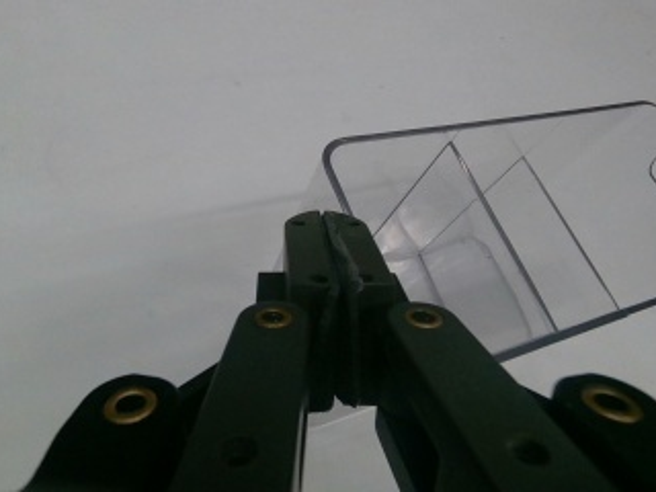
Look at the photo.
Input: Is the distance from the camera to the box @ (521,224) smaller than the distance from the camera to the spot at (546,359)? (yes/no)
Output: no
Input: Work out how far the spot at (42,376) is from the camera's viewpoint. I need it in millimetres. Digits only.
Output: 157
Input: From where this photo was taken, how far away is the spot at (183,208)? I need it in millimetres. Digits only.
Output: 203
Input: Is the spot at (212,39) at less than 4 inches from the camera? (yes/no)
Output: no
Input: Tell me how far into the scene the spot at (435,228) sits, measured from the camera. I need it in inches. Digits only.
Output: 9.1
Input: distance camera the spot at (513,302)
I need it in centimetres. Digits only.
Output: 23.4
